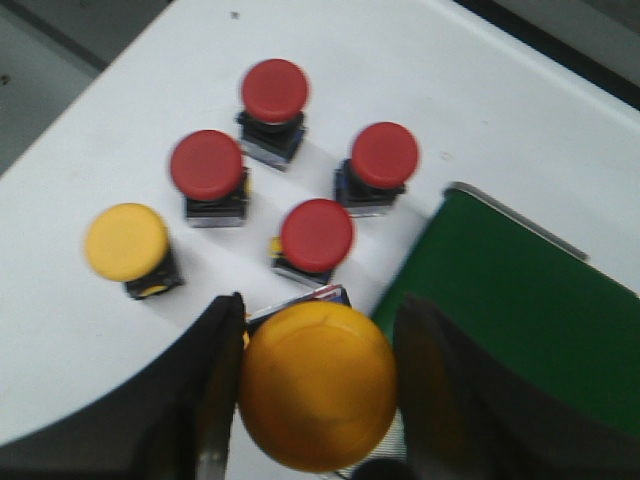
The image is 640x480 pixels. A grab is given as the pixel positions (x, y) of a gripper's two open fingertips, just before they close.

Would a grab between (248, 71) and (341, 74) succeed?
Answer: No

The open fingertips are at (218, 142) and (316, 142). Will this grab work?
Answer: No

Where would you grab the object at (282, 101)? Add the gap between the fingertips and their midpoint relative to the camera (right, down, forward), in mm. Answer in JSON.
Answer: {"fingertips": [[224, 113], [323, 115]], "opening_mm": 59, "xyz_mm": [-28, -61, 292]}

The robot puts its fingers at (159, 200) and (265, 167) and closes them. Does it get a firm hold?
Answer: Yes

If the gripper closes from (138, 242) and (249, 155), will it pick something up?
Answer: No

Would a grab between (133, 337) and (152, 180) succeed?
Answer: No

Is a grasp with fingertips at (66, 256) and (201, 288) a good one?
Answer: Yes

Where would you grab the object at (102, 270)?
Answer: [[73, 296], [212, 233]]

